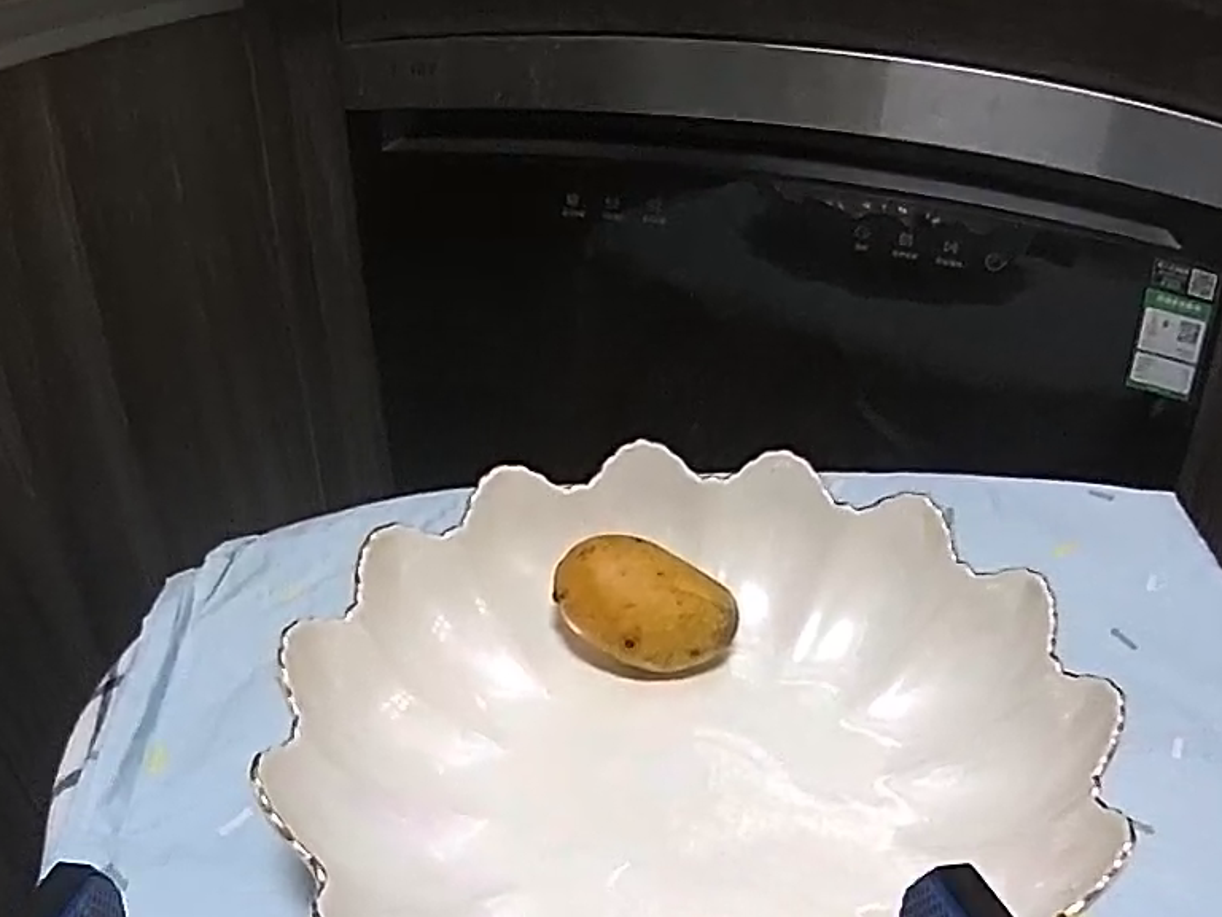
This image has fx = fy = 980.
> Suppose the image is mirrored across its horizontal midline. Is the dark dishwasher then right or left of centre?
Right.
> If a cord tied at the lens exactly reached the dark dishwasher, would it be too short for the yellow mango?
No.
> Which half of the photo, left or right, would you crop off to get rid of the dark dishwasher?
Right.
